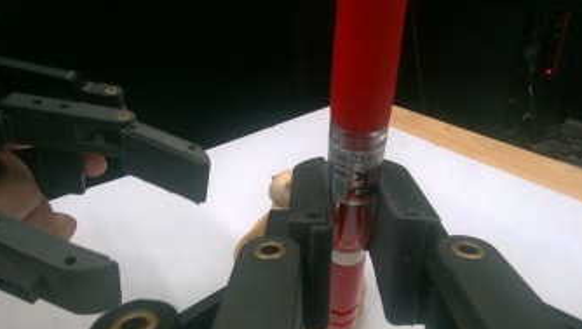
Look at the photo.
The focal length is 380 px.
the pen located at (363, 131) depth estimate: 7 cm.
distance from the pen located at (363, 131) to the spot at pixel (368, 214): 2 cm.
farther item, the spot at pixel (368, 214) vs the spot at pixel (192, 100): The spot at pixel (192, 100).
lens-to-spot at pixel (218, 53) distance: 101 cm.
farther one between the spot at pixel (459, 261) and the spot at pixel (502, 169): The spot at pixel (502, 169).
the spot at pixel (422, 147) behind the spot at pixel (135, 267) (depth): 14 cm.
